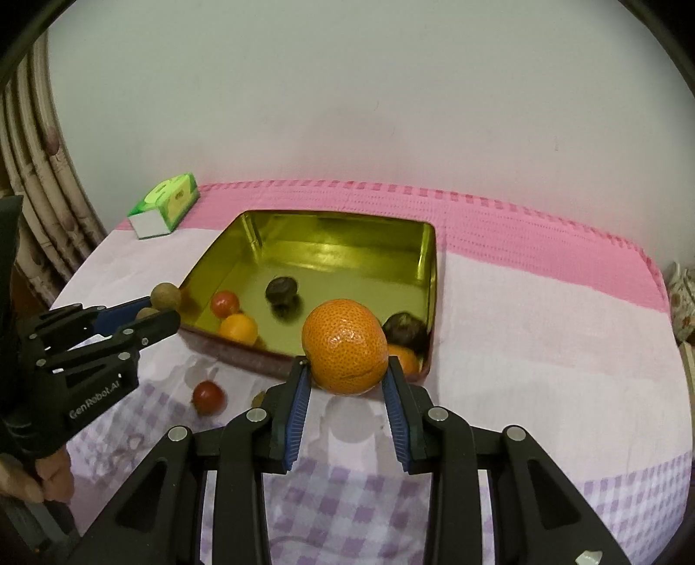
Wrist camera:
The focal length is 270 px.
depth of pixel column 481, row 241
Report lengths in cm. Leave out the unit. 31.5
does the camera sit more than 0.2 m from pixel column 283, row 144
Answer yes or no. yes
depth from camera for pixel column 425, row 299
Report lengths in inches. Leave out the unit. 10.2
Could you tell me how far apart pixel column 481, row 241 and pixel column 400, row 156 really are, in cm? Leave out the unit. 18.6
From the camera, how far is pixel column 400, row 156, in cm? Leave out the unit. 37.7
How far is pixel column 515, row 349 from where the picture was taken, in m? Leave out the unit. 0.210
